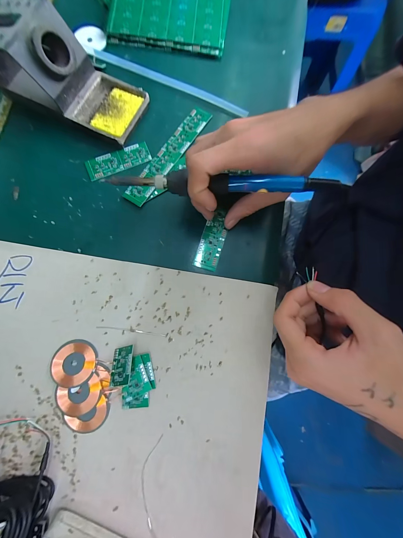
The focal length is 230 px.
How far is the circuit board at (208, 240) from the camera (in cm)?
24.6
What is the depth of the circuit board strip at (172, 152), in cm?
26.0
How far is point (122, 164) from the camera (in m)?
0.25
